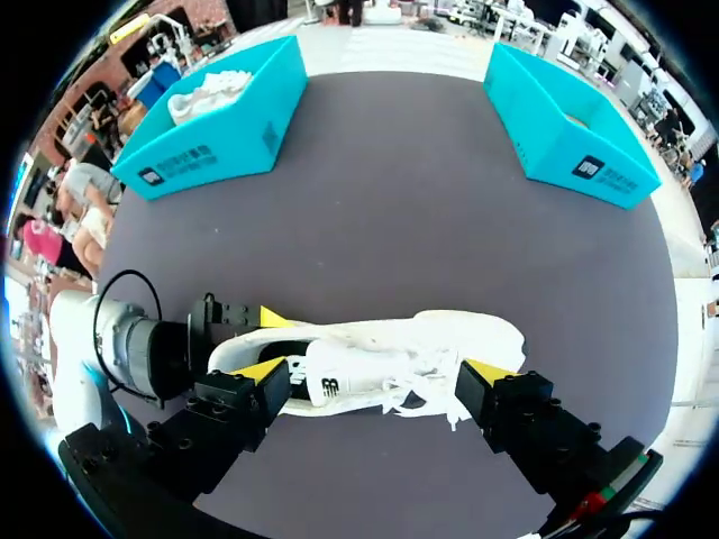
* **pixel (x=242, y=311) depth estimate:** 20 centimetres.
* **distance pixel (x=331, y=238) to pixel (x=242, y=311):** 14 centimetres.
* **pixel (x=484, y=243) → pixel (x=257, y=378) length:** 29 centimetres.
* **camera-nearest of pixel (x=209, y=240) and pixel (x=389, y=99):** Pixel (x=209, y=240).
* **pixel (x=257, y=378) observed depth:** 8 centimetres.
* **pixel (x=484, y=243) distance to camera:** 28 centimetres.
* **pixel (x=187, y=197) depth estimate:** 32 centimetres.
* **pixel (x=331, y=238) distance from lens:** 29 centimetres.
